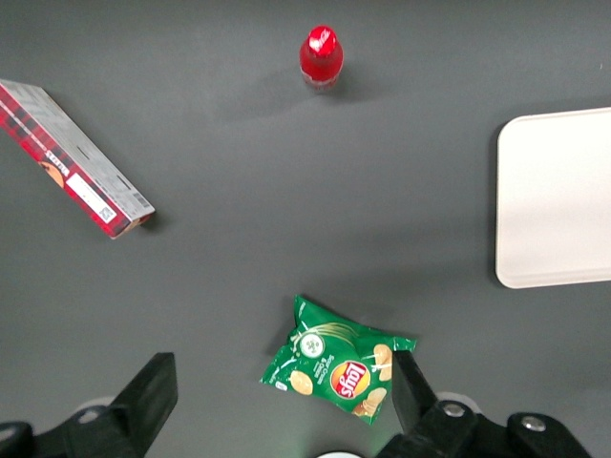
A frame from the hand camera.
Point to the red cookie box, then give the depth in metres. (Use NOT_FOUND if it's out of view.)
(72, 156), 0.48 meters

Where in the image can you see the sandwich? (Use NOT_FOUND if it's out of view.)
NOT_FOUND

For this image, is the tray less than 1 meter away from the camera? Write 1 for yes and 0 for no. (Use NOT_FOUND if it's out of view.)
1

